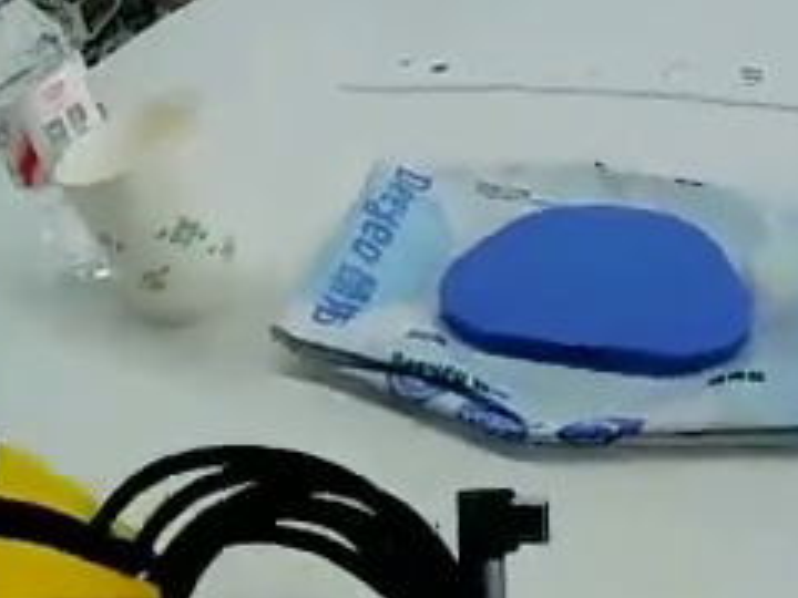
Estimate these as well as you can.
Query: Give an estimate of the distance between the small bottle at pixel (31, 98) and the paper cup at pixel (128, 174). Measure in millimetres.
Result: Roughly 87 mm.
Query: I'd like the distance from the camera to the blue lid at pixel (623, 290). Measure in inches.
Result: About 9.9 in.
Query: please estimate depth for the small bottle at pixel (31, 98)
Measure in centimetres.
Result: About 28.4 cm from the camera.
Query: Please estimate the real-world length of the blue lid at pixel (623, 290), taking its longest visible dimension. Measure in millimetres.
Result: It's about 118 mm long.
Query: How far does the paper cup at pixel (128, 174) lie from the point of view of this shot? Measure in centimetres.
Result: The camera is 26.3 cm from the paper cup at pixel (128, 174).
